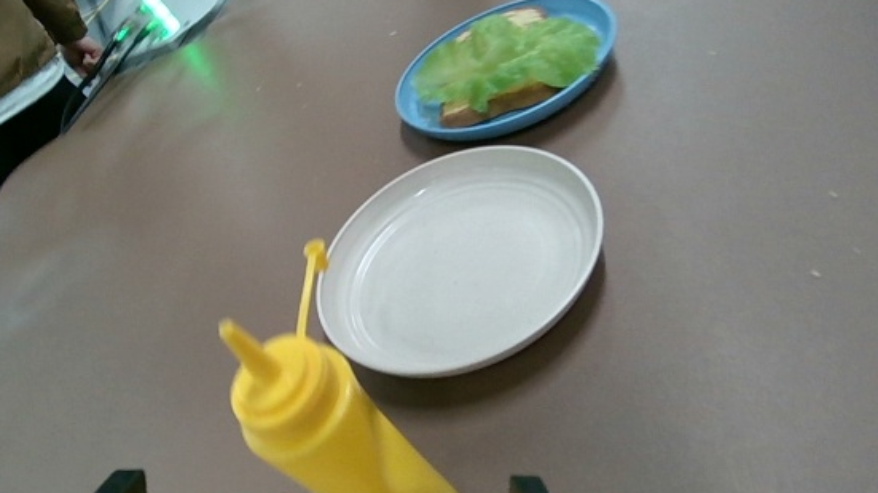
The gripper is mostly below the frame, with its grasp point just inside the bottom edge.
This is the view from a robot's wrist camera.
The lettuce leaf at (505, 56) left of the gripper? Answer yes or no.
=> No.
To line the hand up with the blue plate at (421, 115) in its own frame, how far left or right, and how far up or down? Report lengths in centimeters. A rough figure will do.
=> Right 6 cm, up 15 cm.
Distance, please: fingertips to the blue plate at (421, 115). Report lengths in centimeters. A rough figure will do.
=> 44 cm.
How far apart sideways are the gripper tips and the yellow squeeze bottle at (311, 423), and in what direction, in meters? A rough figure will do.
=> Left 0.01 m.
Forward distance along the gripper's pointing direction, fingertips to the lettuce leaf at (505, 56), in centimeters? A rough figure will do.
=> 38 cm.
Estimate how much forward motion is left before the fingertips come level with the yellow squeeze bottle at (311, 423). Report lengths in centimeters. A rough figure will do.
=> 5 cm.
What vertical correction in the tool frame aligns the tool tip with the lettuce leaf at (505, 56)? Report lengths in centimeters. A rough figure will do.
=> Up 19 cm.
